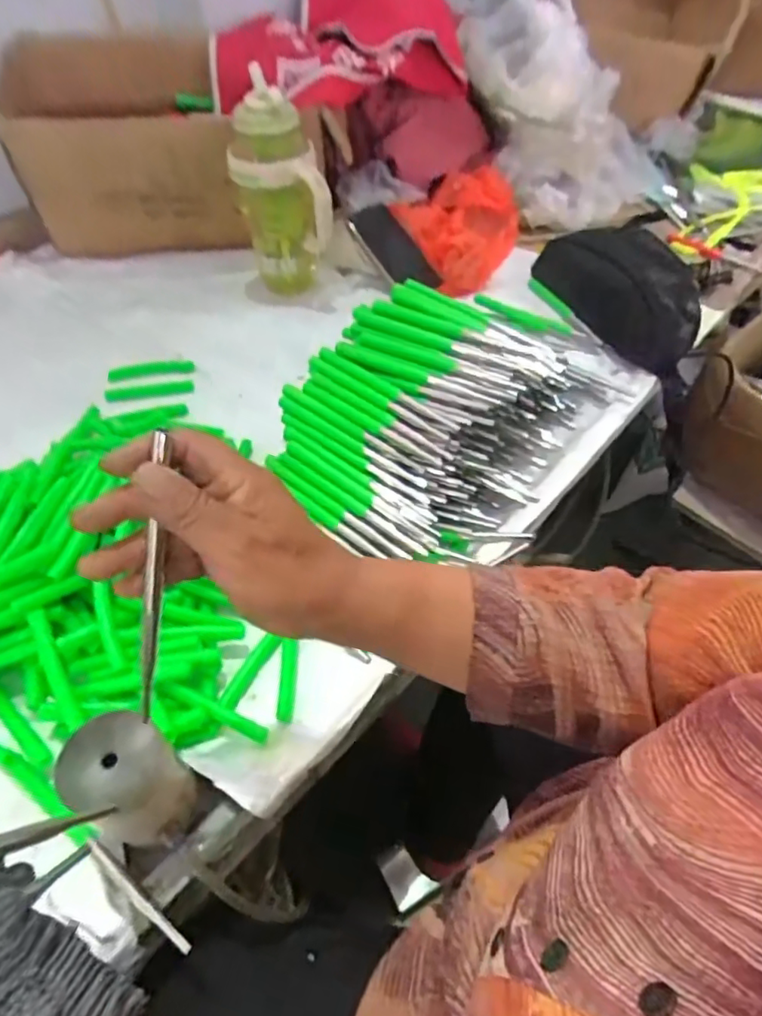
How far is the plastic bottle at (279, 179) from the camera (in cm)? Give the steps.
Opposite edges: (250, 67), (315, 280)
Actual size ≈ 28.7 cm
Size in pixels = √((315 − 250)² + (280 − 67)²) = 223 px
Focal length ≈ 580 px
Depth = focal length × actual size / size in pixels = 580 × 28.7 / 223 = 74.6 cm
